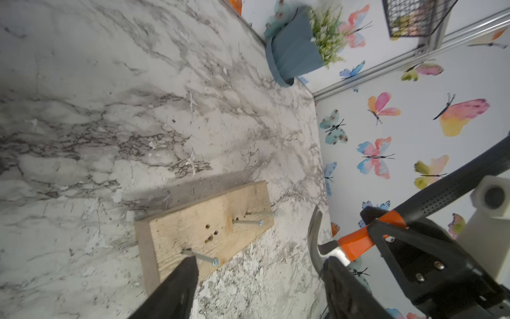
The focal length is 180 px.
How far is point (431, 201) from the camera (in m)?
0.179
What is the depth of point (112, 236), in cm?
17.8
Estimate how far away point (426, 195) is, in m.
0.181
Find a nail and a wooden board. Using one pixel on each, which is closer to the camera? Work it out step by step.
Nail: at (245, 222), depth ≈ 24.7 cm
Wooden board: at (179, 229), depth ≈ 19.2 cm
Compare the depths: 19.2 < 24.7
Answer: wooden board
